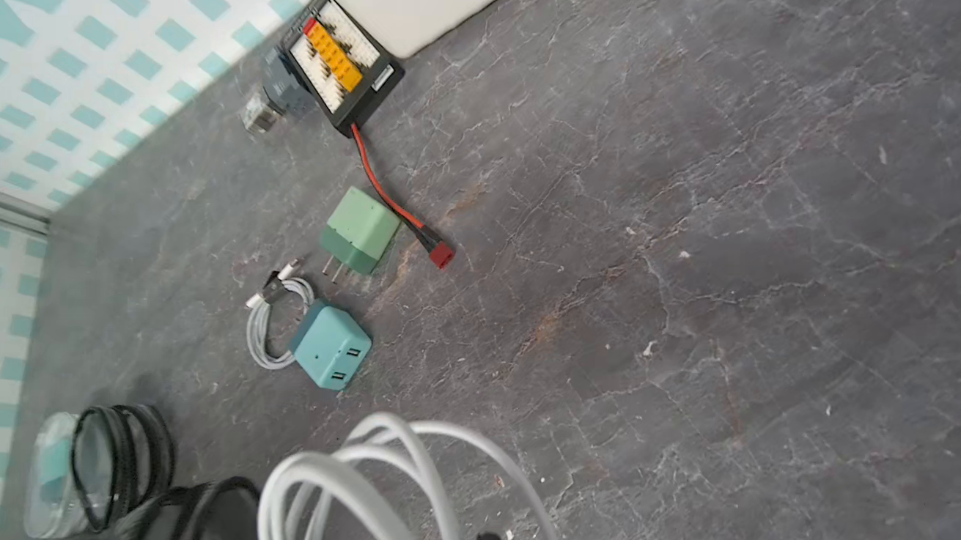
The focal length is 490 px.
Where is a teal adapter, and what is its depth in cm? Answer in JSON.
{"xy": [332, 346], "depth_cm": 31.8}
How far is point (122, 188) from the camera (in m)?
0.61
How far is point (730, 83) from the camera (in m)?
0.26
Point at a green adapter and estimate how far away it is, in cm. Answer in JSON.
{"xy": [361, 227], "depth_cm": 33.1}
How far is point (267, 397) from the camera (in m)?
0.38
